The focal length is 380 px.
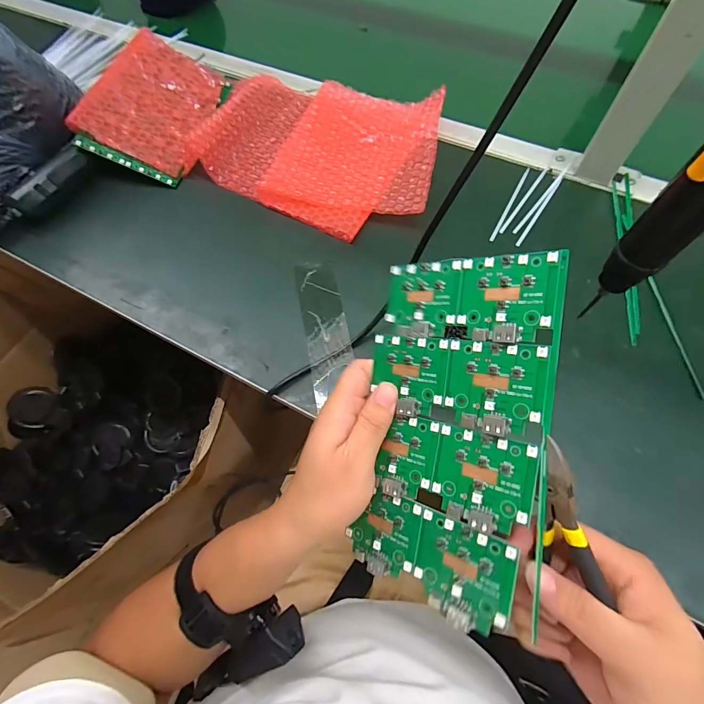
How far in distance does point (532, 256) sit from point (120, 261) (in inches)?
17.27

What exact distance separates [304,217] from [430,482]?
336mm

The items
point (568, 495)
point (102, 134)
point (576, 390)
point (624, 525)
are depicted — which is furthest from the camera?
point (102, 134)

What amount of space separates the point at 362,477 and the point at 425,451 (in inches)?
1.79

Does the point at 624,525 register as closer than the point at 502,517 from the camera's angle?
No

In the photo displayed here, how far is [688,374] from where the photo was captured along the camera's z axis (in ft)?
1.160

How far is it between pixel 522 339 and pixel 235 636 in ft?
1.000

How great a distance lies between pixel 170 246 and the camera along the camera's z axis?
17.56 inches

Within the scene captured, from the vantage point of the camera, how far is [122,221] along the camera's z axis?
460 mm

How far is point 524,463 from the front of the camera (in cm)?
21.4

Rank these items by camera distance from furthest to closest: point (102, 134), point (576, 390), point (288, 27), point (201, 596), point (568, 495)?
1. point (288, 27)
2. point (102, 134)
3. point (576, 390)
4. point (201, 596)
5. point (568, 495)

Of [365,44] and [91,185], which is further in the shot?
[365,44]

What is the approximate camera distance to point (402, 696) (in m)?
0.277

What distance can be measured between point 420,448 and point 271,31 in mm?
928

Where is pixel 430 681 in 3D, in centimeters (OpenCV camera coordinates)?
(6.1, 25.7, 29.3)

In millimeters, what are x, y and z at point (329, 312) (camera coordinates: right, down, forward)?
(-24, -42, 403)

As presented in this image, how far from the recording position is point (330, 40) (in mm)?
833

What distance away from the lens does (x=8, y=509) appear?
2.405 ft

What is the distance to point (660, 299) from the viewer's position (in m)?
0.386

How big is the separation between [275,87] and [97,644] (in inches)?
26.03

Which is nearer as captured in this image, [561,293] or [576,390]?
[561,293]

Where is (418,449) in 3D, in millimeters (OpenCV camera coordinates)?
(45, 66, 252)

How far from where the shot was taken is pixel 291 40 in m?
0.811
